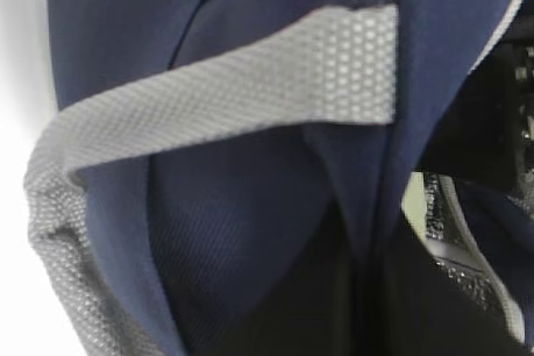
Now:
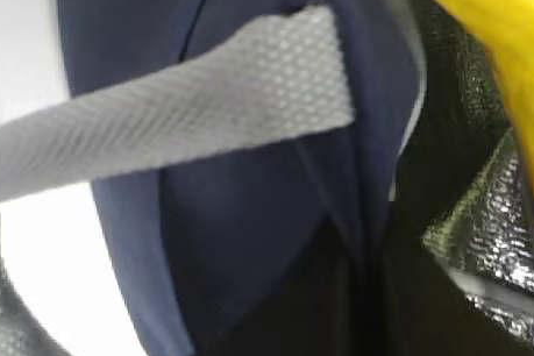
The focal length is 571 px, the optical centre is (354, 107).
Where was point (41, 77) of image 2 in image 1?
[33, 96]
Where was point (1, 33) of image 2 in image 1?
out of view
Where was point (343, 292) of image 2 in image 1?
on the gripper
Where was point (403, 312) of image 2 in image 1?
on the gripper
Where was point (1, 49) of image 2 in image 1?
out of view
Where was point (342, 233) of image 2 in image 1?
on the gripper
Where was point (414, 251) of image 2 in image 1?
on the gripper
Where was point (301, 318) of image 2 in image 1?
on the gripper
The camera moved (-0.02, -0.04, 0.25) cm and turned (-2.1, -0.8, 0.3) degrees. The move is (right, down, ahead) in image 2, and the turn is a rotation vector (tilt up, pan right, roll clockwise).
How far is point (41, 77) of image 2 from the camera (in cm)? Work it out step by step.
Same point in image 1: (33, 96)
Lens distortion: small
Without the rotation = (33, 96) rotated by (2.1, 0.8, -0.3) degrees = (43, 77)
Shift in x = 43 − 41 = 2 px, too small to triangulate
Depth ≈ 29.0 cm
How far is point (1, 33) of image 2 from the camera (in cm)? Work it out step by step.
Same point in image 1: out of view, so can't triangulate
Depth ≈ 28.2 cm
